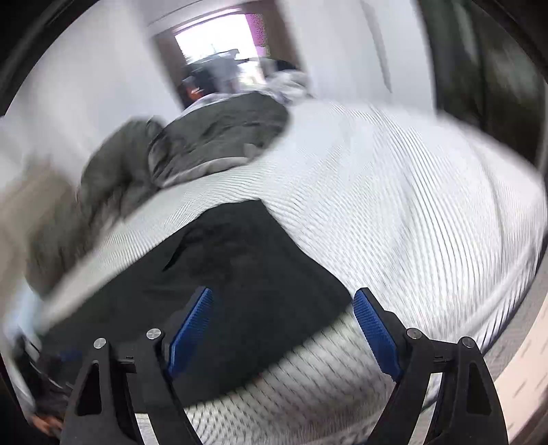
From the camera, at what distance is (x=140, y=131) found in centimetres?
61.0

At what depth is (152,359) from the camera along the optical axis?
52mm

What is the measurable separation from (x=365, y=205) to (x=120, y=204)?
2.751ft

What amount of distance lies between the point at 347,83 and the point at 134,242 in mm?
2001

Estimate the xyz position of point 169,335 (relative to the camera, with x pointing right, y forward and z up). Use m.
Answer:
(-0.045, 0.068, -0.040)

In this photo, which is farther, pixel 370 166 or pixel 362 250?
pixel 370 166

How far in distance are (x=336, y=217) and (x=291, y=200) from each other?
0.09 meters

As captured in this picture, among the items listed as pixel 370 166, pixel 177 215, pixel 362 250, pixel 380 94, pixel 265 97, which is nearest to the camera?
pixel 362 250

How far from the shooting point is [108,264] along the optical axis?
0.41 meters

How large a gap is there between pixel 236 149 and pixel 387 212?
0.44 meters

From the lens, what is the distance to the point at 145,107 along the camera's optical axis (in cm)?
121.5

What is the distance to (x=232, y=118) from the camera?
30.57 inches

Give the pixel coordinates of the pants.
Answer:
(240, 274)

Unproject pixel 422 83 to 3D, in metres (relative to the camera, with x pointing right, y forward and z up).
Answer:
(1.147, 1.096, 1.253)

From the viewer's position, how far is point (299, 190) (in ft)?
1.10

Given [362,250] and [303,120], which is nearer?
[362,250]

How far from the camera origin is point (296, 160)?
1.398 feet

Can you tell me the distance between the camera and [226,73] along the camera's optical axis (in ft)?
9.06
